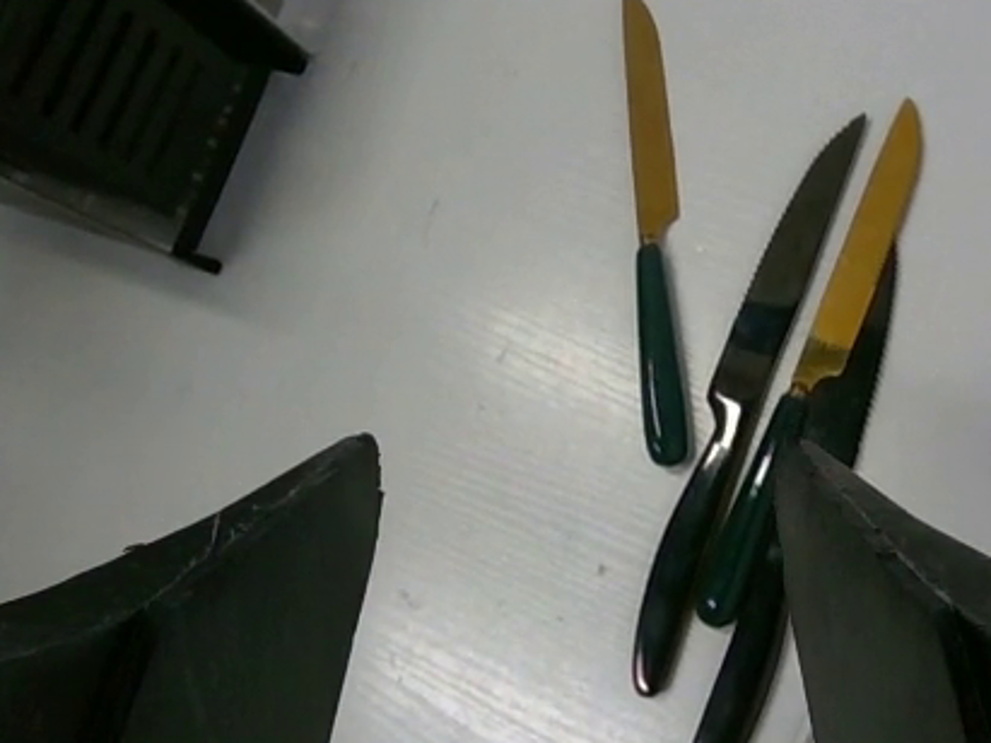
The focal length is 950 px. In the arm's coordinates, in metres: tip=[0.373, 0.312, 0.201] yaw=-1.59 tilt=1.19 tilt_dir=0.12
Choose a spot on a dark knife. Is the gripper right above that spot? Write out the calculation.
Dark knife: at (777, 288)
Going straight down, the gripper lands at: (773, 549)
Error right in the picture ≈ 0.006 m
Error up in the picture ≈ 0.090 m
Picture right, in the arm's axes = (cos(yaw), sin(yaw)) = (cos(-1.59), sin(-1.59)) = (-0.019, -1.000)
Picture up, in the arm's axes = (-sin(yaw), cos(yaw)) = (1.000, -0.019)
Move = error right * picture right + error up * picture up = 0.006 * (-0.019, -1.000) + 0.090 * (1.000, -0.019) = (0.090, -0.008) m
Goal = tip + move = (0.373, 0.312) + (0.090, -0.008) = (0.463, 0.304) m
Length of the move = sqrt(0.090^2 + (-0.008)^2) = 0.090 m
Lined up (within 0.02 m)? 0.090 >= 0.02, so no
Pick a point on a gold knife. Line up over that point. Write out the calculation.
Gold knife: at (666, 420)
Going straight down, the gripper lands at: (773, 549)
Error right in the picture ≈ -0.034 m
Error up in the picture ≈ 0.043 m
Picture right, in the arm's axes = (cos(yaw), sin(yaw)) = (cos(-1.59), sin(-1.59)) = (-0.019, -1.000)
Picture up, in the arm's axes = (-sin(yaw), cos(yaw)) = (1.000, -0.019)
Move = error right * picture right + error up * picture up = -0.034 * (-0.019, -1.000) + 0.043 * (1.000, -0.019) = (0.044, 0.033) m
Goal = tip + move = (0.373, 0.312) + (0.044, 0.033) = (0.417, 0.345) m
Length of the move = sqrt(0.044^2 + 0.033^2) = 0.055 m
Lined up already (within 0.02 m)? 0.055 >= 0.02, so no
